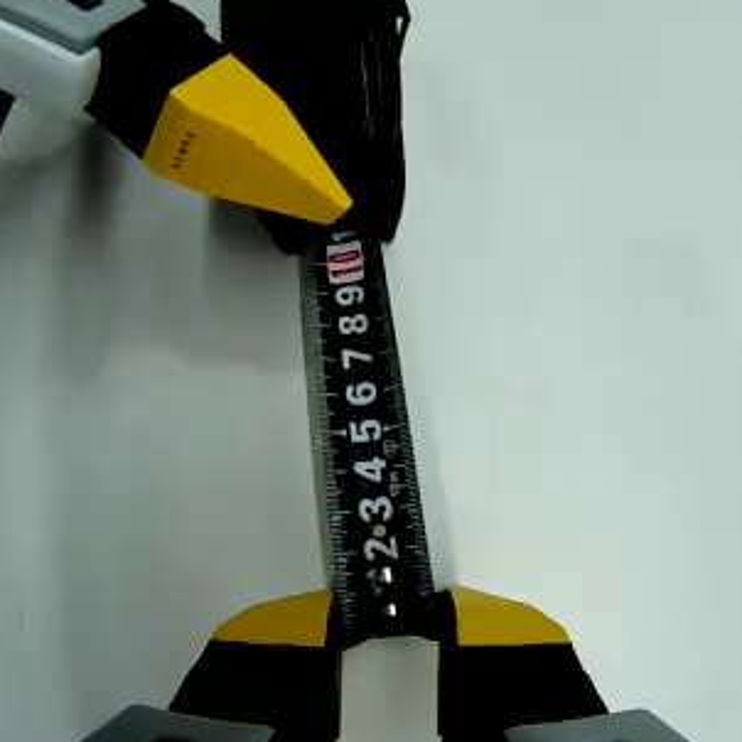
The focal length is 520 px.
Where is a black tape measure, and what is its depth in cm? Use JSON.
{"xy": [382, 585], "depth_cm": 10.6}
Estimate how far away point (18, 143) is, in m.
0.20
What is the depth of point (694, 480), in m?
0.13
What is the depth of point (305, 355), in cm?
14.8
